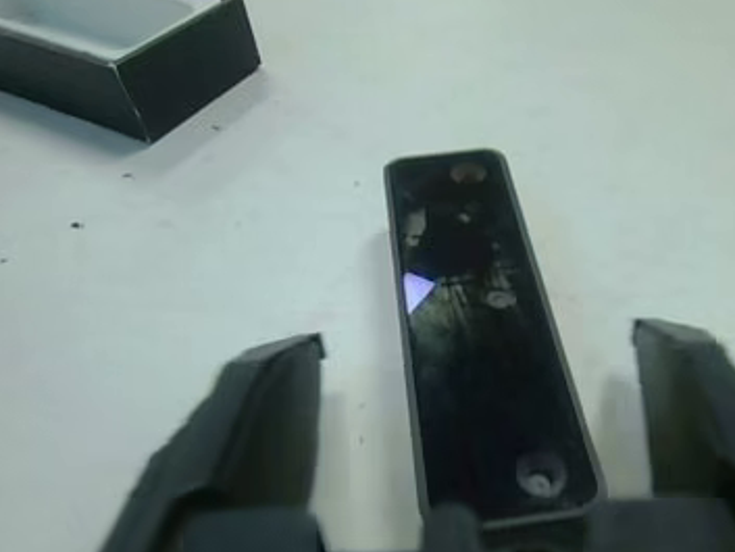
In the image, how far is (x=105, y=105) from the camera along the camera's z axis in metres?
0.189

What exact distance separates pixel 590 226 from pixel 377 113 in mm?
74

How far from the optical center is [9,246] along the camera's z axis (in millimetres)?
164

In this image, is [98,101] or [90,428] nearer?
[90,428]

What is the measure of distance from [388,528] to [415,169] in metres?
0.075

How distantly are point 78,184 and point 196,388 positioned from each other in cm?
8.1

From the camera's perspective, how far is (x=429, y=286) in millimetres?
113

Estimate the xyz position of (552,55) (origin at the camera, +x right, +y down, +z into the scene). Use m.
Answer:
(0.059, -0.069, 0.200)

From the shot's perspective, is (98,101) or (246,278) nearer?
(246,278)

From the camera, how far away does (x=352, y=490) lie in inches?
4.11

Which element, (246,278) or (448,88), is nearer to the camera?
(246,278)

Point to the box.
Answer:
(57,59)

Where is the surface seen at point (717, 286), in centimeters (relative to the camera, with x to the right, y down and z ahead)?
(7.5, 0.1, 12.4)

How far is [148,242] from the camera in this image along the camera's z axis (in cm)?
15.9

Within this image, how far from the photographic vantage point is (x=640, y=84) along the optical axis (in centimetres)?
18.3

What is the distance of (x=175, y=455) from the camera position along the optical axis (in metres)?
0.079

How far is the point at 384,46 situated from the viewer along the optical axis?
21.6 cm

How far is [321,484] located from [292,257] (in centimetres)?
5.9
